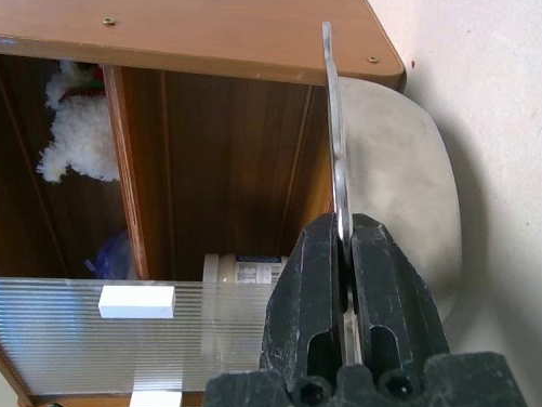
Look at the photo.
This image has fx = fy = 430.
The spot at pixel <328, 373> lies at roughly 0.072 metres from the camera.
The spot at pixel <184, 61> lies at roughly 0.244 metres from the camera.
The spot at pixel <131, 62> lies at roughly 0.246 metres from the camera.
